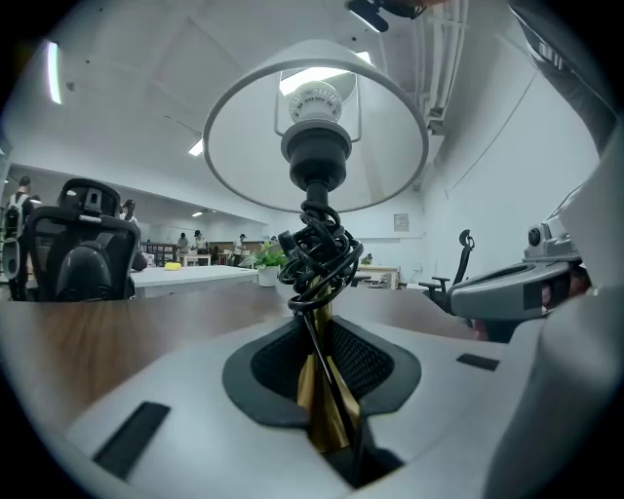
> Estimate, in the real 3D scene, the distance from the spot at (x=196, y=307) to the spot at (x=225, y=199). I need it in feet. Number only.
14.2
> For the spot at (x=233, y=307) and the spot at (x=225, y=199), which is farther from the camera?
spot at (x=225, y=199)
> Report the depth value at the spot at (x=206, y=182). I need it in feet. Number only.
10.3
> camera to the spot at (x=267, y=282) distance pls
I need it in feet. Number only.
2.3
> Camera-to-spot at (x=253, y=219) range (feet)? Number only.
15.7
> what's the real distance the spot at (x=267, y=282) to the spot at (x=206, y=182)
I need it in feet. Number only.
13.1
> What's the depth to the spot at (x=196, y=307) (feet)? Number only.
1.1
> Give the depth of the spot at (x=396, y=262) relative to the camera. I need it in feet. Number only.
12.9
